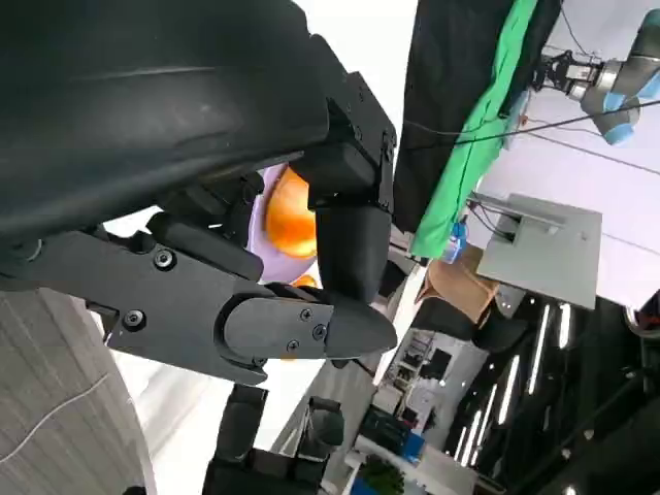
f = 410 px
### What's the distance from my viewpoint to the point near [287, 211] (m)? Return JSON.
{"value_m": 0.36}

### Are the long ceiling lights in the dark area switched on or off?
Switched on

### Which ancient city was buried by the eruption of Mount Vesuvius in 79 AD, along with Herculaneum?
Pompeii

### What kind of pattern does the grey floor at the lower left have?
Wood-like planks with thin lines

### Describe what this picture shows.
A sideways view from a robot's wrist shows a black gripper over a white table with an orange object on a purple dish, and a cluttered workspace with another robot arm in the background.

